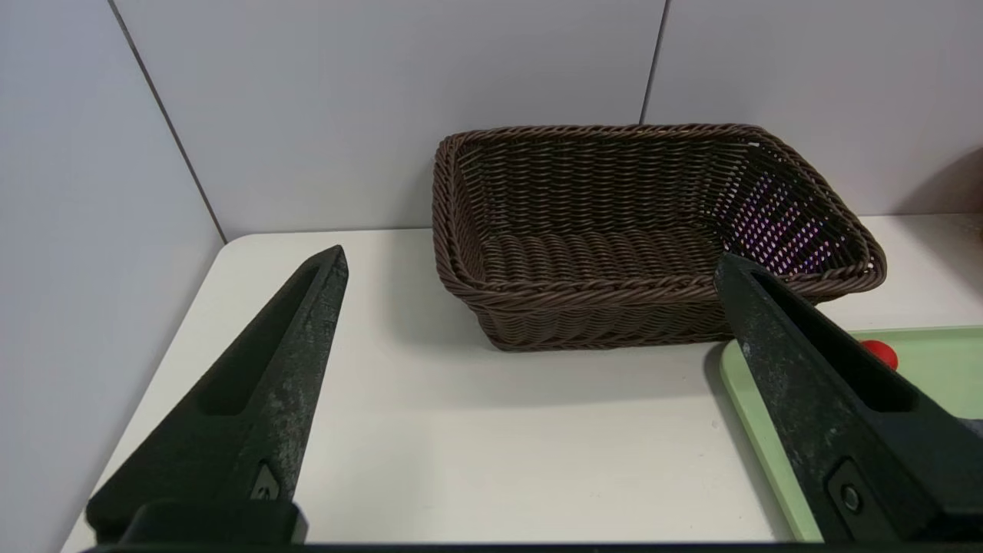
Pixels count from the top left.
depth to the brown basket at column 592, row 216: 47 centimeters
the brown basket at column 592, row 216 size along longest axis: 30 centimeters
